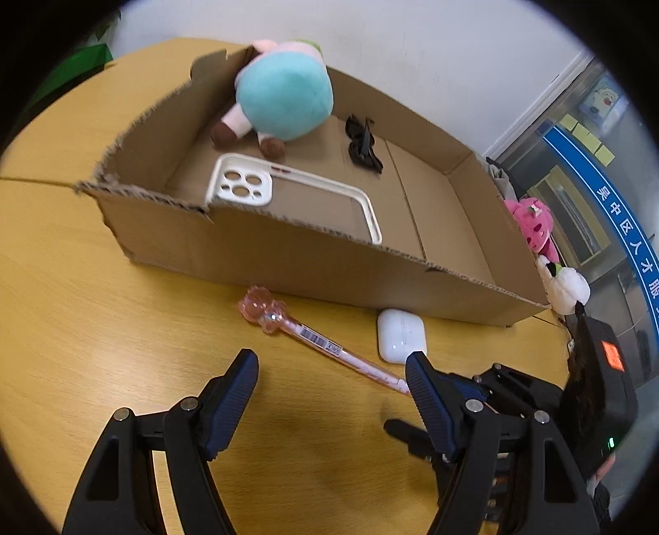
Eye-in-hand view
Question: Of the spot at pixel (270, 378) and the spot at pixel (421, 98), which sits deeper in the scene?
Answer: The spot at pixel (421, 98)

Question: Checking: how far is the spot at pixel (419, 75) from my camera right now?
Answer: 0.598 m

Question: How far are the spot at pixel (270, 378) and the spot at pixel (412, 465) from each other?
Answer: 0.122 m

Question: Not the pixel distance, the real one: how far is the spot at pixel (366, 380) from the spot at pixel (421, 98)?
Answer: 0.931 m

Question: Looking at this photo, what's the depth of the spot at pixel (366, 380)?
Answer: 0.165 m

